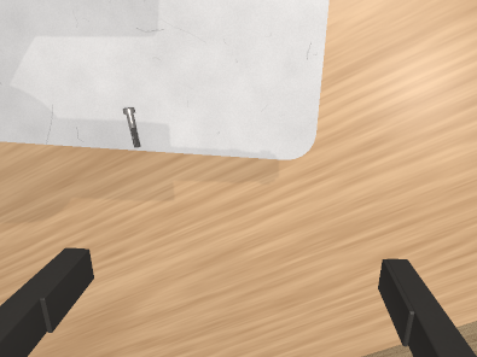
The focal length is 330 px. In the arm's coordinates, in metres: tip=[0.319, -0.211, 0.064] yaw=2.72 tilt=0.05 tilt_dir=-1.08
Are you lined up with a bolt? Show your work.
Bolt: pixel (132, 126)
Where the gripper would land: (258, 171)
Offset right in the image ≈ -0.070 m
Offset up in the image ≈ 0.026 m
Image right, in the arm's axes = (cos(yaw), sin(yaw)) = (cos(2.72), sin(2.72)) = (-0.912, 0.409)
Image up, in the arm's axes = (-sin(yaw), cos(yaw)) = (-0.409, -0.912)
Move = offset right × image right + offset up × image up = -0.070 × (-0.912, 0.409) + 0.026 × (-0.409, -0.912) = (0.053, -0.052) m
New position = tip + move = (0.319, -0.211) + (0.053, -0.052) = (0.372, -0.263) m
Length of the move = √(0.053² + (-0.052)²) = 0.074 m
Lined up (within 0.02 m)? 0.074 ≥ 0.02, so no
